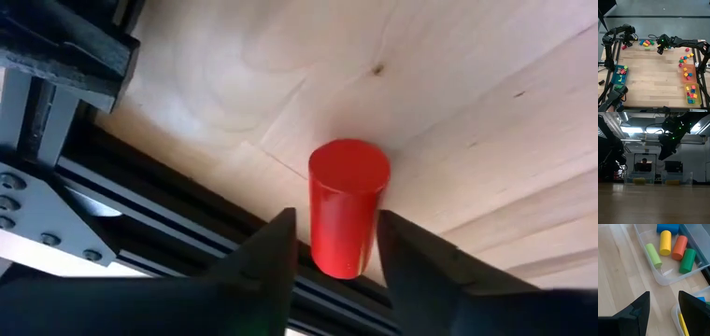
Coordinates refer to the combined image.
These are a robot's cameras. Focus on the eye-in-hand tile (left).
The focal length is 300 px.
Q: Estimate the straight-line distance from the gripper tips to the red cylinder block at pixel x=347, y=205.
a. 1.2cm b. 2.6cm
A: a. 1.2cm
